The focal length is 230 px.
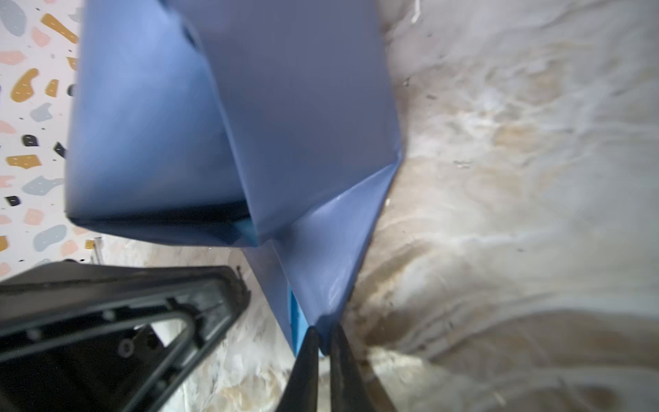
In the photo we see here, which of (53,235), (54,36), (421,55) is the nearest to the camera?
(421,55)

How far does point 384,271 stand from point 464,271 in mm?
27

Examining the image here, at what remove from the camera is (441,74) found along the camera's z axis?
0.276 ft

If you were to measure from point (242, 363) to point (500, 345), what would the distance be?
13.2 cm

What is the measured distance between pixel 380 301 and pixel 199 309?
62 mm

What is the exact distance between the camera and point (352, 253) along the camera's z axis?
95 mm

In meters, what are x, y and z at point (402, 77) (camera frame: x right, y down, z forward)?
(0.029, -0.048, 0.093)

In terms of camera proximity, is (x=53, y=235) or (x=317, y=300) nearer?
(x=317, y=300)

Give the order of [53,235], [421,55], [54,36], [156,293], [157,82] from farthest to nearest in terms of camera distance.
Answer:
[53,235] → [54,36] → [421,55] → [156,293] → [157,82]

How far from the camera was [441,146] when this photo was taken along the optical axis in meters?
0.081

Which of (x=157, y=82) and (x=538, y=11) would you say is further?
(x=538, y=11)

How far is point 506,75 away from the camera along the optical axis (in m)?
0.072

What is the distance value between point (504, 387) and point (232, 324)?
0.080 m

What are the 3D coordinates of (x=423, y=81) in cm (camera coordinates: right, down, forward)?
(3.5, -4.4, 8.8)

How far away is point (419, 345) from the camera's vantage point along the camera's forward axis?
0.257ft

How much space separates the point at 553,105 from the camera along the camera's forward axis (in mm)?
65

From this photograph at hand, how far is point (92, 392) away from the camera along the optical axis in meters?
0.076

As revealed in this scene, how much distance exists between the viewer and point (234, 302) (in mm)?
73

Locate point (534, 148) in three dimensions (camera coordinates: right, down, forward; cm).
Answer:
(5.7, -1.5, 6.6)

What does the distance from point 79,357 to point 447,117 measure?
0.146m

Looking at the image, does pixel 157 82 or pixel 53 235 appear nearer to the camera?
pixel 157 82

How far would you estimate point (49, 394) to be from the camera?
0.220 feet

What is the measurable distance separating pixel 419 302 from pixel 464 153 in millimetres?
49
